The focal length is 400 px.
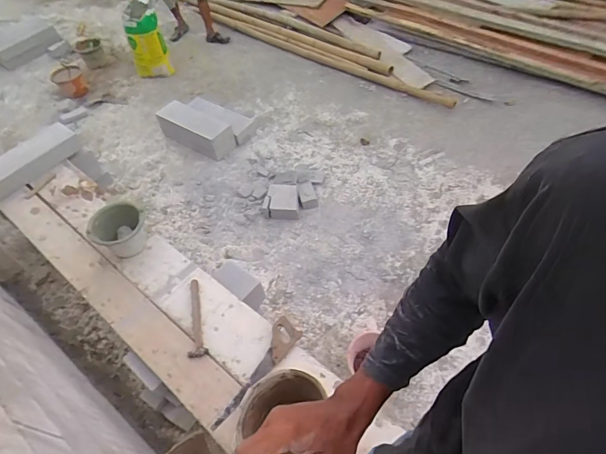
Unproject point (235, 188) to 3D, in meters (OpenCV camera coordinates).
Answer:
(-0.434, -0.247, 2.553)

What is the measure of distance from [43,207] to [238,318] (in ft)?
3.905

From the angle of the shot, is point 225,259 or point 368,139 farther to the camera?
point 368,139

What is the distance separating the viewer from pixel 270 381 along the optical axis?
125.1 cm

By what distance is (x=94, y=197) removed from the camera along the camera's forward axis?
1.994 metres

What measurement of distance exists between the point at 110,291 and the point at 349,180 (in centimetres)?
154.0

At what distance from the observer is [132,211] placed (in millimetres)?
1729

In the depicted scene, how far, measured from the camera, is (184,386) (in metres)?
1.404

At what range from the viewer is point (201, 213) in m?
2.440

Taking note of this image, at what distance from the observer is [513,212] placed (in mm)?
257

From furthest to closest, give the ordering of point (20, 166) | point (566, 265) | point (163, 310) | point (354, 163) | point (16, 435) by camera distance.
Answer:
point (354, 163), point (20, 166), point (163, 310), point (16, 435), point (566, 265)

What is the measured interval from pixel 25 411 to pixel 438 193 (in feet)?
7.340

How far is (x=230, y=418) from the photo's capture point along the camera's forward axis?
1.299m

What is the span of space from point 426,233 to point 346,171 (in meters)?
0.673

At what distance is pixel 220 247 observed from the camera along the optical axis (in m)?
2.270

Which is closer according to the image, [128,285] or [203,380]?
[203,380]

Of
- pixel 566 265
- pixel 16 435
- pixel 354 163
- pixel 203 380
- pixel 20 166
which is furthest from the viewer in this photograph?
pixel 354 163

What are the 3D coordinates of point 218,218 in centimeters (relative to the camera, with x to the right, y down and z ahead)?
(-51.4, -5.1, 241.4)

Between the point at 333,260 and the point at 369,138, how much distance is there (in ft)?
3.447

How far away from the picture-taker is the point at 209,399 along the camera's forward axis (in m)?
1.386

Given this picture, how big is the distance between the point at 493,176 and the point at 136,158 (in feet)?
7.759

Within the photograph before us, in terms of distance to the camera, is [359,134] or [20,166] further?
[359,134]

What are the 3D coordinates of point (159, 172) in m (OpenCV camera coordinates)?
(-0.955, -0.365, 2.641)
